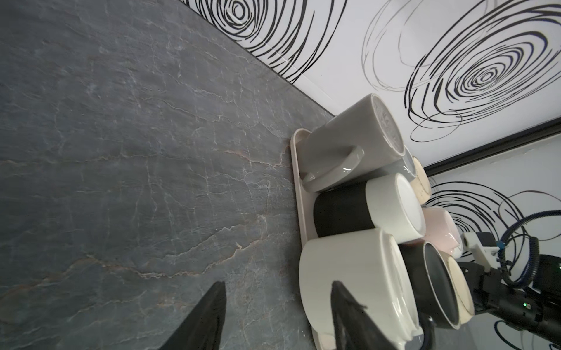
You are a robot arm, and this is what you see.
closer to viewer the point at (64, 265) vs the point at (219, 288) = point at (219, 288)
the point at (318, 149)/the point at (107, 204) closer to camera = point at (107, 204)
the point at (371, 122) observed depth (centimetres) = 20
